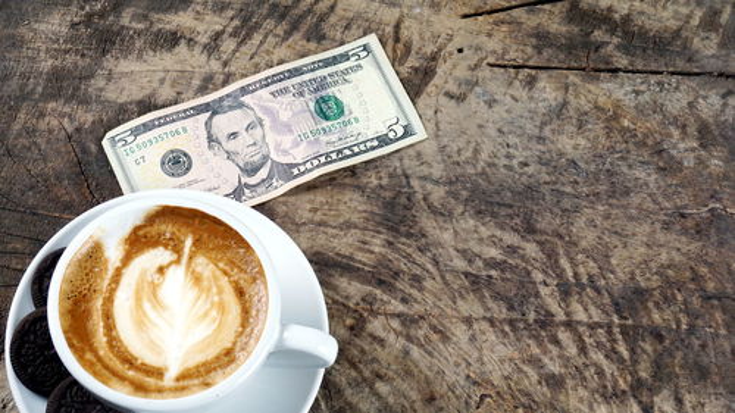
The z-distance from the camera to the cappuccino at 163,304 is 52.2 cm.
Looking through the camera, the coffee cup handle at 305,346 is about 52.7 cm away.
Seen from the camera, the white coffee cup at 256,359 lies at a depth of 51.6 cm.
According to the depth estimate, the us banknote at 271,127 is 66.6 cm from the camera.
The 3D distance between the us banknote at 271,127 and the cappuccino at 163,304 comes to 17.0 cm.
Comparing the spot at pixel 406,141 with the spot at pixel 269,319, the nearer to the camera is the spot at pixel 269,319.
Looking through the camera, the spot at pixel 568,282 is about 62.2 cm away.
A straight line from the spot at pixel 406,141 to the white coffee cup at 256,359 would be 17.9 cm long.
